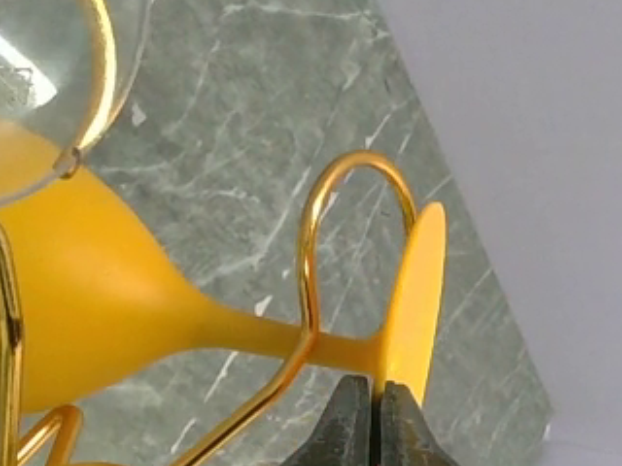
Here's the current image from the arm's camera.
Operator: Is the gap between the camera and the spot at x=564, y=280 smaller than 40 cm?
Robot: nope
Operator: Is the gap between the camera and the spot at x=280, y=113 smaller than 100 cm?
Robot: yep
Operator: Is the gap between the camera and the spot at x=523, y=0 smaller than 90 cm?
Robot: yep
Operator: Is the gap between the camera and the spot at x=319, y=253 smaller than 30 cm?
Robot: nope
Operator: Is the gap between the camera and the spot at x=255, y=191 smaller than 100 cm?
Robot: yep
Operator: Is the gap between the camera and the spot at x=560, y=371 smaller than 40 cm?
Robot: nope
